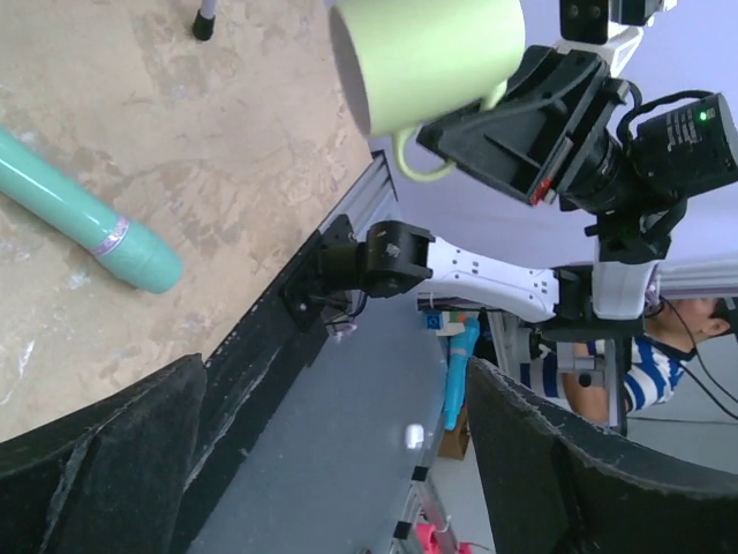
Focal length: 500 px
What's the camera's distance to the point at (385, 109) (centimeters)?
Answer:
Maybe 25.7 cm.
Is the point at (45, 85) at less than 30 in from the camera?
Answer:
Yes.
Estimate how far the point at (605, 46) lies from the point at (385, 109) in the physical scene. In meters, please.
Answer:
~0.179 m
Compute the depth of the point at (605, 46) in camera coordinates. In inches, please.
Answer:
13.0 in from the camera.
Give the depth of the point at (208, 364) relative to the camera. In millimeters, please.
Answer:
Around 481 mm.
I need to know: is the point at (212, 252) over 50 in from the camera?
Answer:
No.
